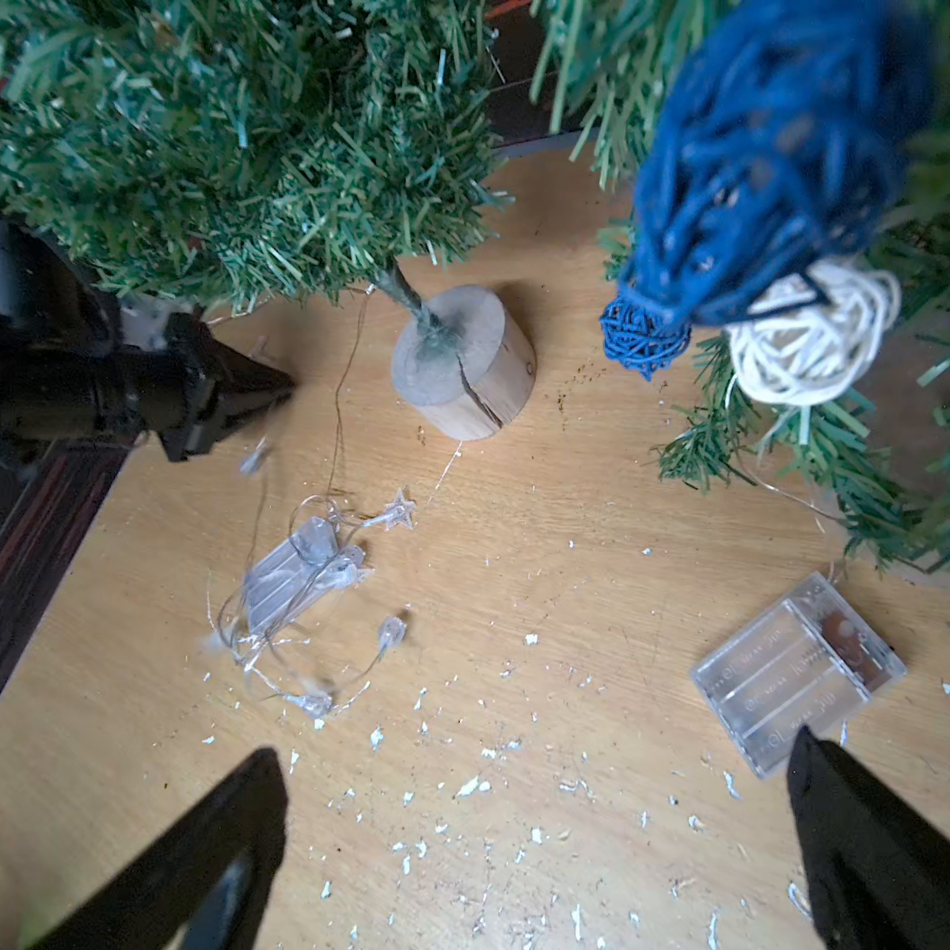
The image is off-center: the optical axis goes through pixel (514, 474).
The small tree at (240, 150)'s position minus the fingertip position, in camera axes x right, y up, z backward, units of meters: what is it?
(-0.107, 0.159, -0.098)

Measured from the camera, what are the coordinates of the blue ball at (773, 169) along x right, y up, z backward? Please use meters.
(0.022, 0.025, -0.048)

